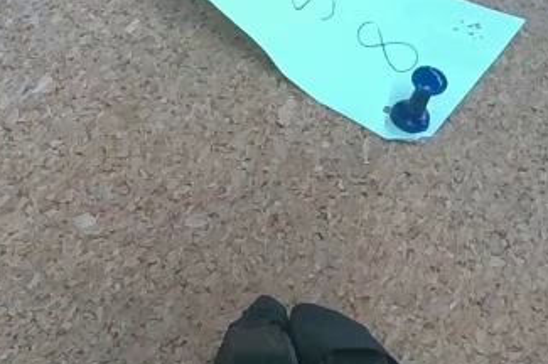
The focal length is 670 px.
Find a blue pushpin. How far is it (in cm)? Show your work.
Location: (408, 113)
Edges: (402, 130), (434, 67)
Apparent size = √((434 − 402)² + (130 − 67)²) = 71 px
Real size ≈ 1.3 cm
Depth = focal length × real size ÷ apparent size = 670 × 1.3 ÷ 71 = 12.3 cm
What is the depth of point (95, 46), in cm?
14.1
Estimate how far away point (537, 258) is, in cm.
11.7
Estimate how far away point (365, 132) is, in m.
0.132
